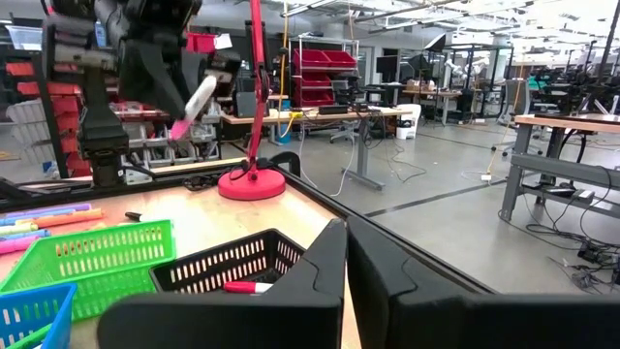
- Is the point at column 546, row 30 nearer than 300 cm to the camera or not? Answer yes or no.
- No
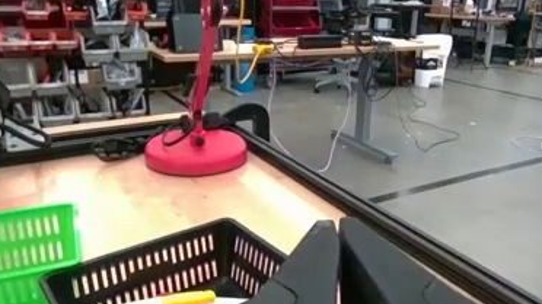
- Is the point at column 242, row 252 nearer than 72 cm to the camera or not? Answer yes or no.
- Yes
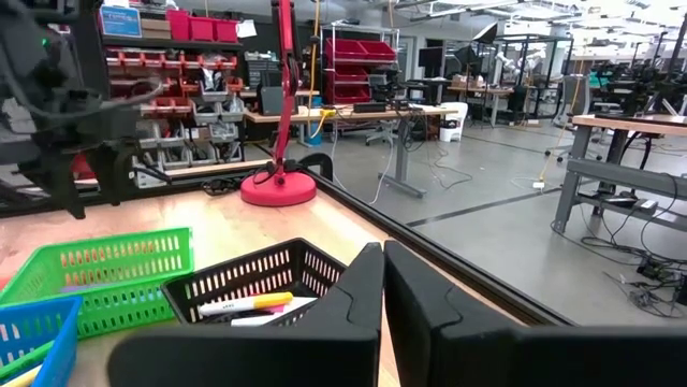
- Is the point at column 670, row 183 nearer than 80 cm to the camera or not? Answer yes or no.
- No
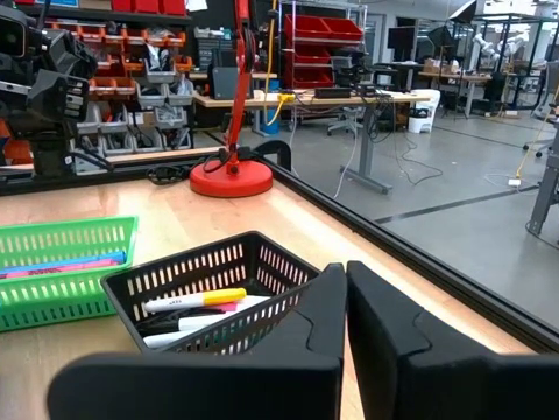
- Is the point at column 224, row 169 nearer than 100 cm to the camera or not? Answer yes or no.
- Yes
